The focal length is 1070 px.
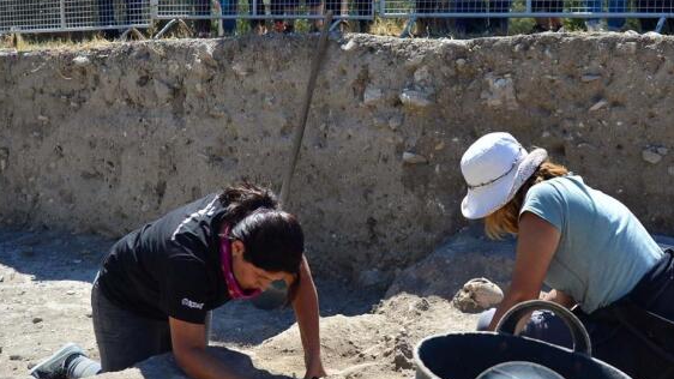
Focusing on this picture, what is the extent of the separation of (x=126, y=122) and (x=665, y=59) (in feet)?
16.0

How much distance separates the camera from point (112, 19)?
1026 cm

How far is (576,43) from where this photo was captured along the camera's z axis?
6.97 meters

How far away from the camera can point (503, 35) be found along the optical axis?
747 cm

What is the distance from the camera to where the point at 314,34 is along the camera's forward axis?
8324mm

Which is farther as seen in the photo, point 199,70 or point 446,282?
point 199,70

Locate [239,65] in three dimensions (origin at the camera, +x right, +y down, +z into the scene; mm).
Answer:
(-778, -999, 8688)

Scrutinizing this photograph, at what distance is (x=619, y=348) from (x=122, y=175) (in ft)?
19.9

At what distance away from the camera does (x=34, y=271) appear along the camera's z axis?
9429 mm

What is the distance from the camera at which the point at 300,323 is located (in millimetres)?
5135

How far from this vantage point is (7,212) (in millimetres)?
10705

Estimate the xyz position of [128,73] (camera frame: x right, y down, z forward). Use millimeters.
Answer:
(-1787, -1007, 9459)

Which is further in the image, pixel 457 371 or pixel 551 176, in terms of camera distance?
pixel 551 176

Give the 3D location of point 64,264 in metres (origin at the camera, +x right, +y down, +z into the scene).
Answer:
(-2.32, 0.63, 9.54)

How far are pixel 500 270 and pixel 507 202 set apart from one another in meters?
2.38

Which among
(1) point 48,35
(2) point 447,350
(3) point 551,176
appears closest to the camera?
(2) point 447,350

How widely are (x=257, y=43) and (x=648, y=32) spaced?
3.21 metres

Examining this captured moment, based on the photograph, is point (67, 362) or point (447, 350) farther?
point (67, 362)

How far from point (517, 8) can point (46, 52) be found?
4.79 m

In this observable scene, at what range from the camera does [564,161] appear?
7.05 m

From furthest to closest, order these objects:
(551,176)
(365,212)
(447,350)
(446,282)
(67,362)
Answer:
1. (365,212)
2. (446,282)
3. (67,362)
4. (551,176)
5. (447,350)

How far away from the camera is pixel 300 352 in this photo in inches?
228

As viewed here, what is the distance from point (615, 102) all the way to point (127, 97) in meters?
4.55
